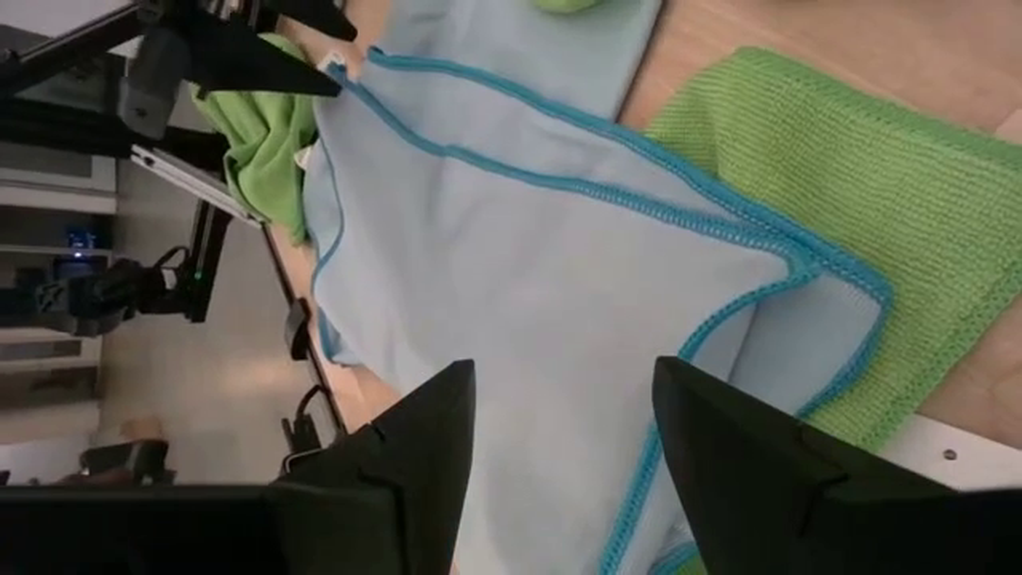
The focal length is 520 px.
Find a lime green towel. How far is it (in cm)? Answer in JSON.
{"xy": [799, 176], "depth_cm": 15.7}
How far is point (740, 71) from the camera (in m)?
0.170
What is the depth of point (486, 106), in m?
0.276
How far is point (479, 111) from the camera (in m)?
0.279
